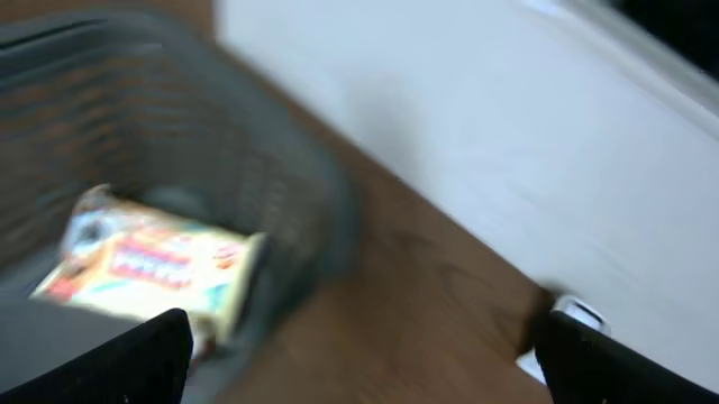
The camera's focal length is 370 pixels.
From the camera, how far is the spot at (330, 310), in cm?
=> From where the picture was taken, the spot at (330, 310) is about 52.3 cm away.
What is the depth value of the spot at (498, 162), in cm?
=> The z-distance from the camera to the spot at (498, 162) is 53.8 cm.
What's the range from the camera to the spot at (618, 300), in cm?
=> The spot at (618, 300) has a depth from the camera of 56.5 cm.
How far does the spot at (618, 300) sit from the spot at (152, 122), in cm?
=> Measured in 3D, the distance from the spot at (152, 122) to the spot at (618, 300) is 70.3 cm.
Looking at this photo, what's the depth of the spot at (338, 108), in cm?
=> The scene depth at the spot at (338, 108) is 66.1 cm.
